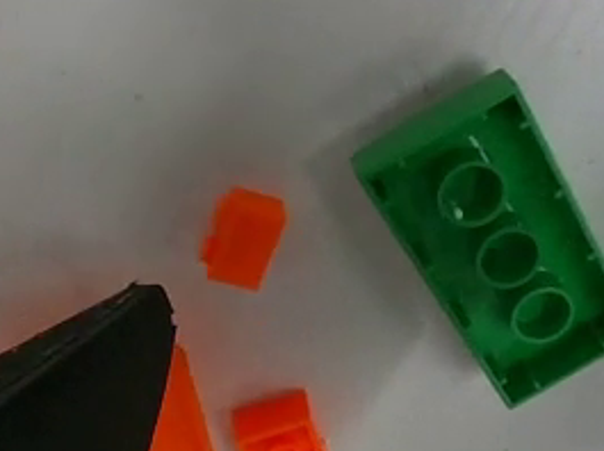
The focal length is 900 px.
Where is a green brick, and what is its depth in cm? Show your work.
Location: (463, 181)
Edges: (428, 283), (574, 198)
Size in the image = sqrt((574 - 428)^2 + (283 - 198)^2) = 169 px
Real size ≈ 3.2 cm
Depth = focal length * real size / size in the image = 900 * 3.2 / 169 = 17.0 cm
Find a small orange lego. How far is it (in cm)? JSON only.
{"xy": [276, 438], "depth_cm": 18.2}
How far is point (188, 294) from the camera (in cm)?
16.9
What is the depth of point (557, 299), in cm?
17.8
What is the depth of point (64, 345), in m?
0.114
